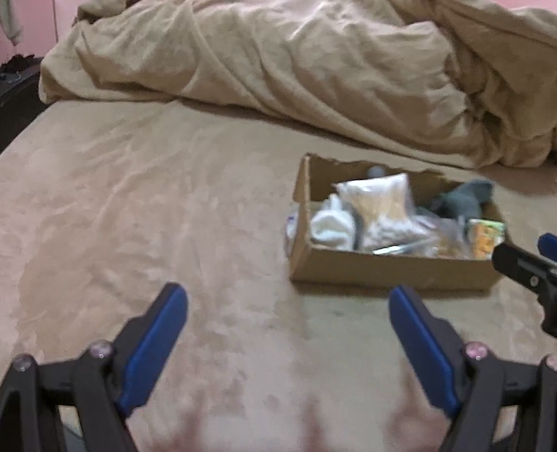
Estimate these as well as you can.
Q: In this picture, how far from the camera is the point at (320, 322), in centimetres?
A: Estimated at 27.4cm.
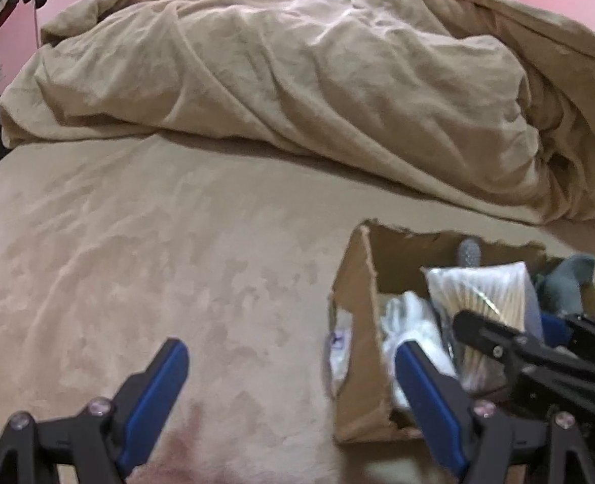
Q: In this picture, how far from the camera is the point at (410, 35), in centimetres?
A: Estimated at 31.0cm.
